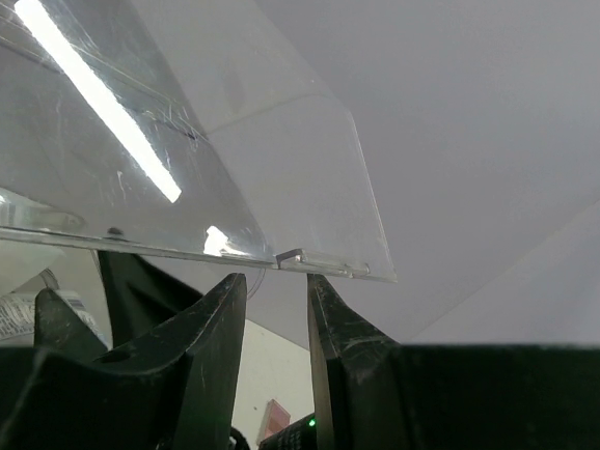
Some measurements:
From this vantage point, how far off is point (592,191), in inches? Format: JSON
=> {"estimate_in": 34.7}
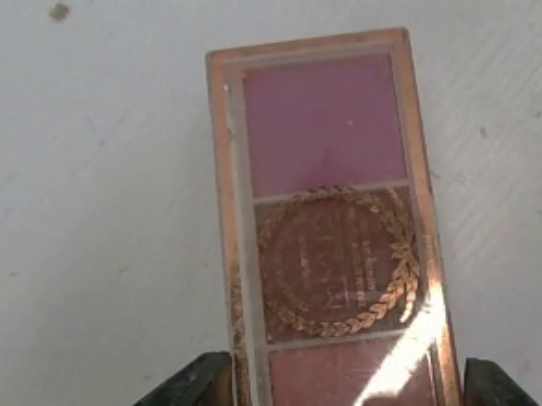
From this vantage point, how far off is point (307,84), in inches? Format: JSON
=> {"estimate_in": 6.4}
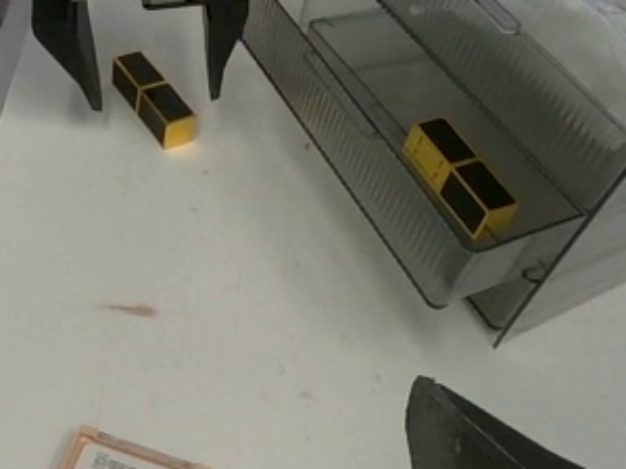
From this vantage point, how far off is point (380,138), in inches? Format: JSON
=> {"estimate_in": 17.3}
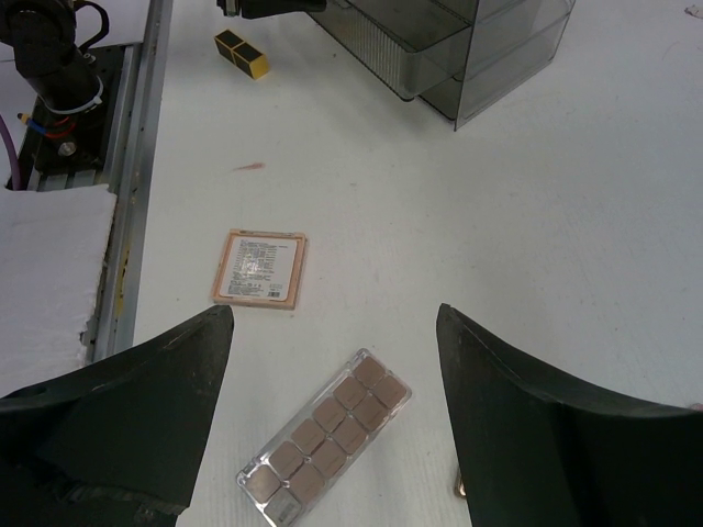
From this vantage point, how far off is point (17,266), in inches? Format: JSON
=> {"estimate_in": 15.6}
